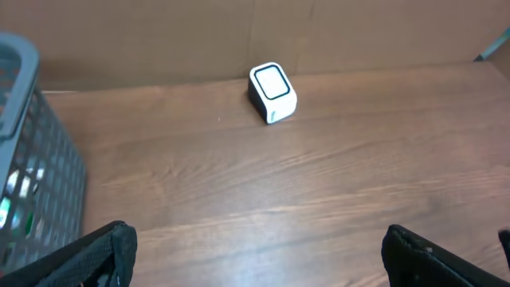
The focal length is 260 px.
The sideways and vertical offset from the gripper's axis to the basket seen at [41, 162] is 11.1 in left and 3.8 in down.
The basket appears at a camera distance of 13.3 in.
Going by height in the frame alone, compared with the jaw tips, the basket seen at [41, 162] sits higher.
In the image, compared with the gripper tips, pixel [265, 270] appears lower.
